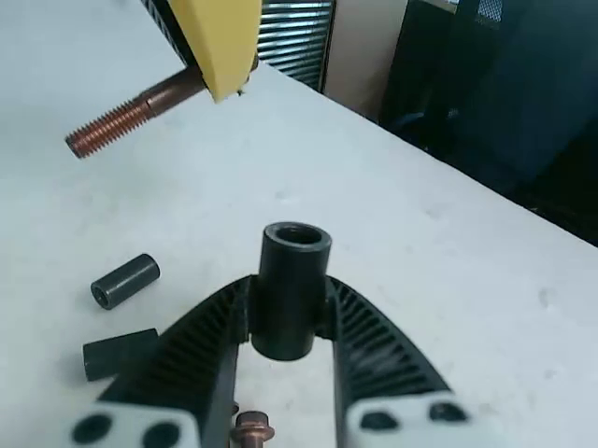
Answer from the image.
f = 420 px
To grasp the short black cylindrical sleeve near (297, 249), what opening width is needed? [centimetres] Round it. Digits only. 2
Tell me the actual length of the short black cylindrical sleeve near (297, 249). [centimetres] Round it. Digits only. 4
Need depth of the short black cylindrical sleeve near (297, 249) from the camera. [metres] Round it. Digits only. 0.12
